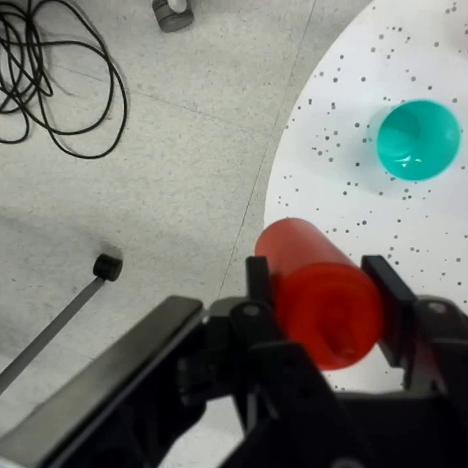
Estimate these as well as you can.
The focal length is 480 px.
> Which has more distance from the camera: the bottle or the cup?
The cup.
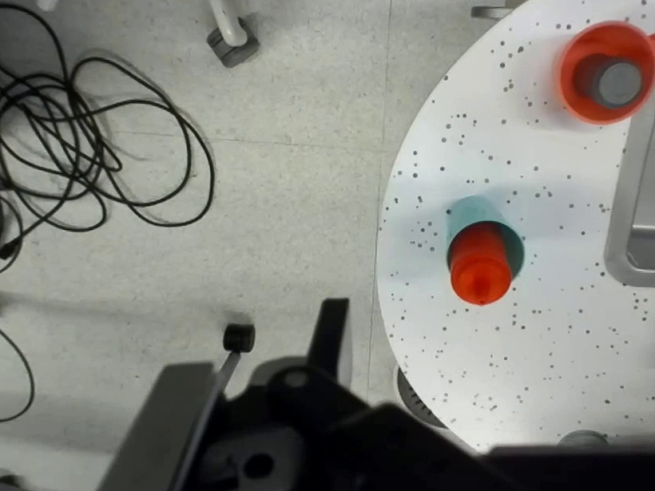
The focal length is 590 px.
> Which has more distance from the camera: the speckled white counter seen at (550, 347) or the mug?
The speckled white counter.
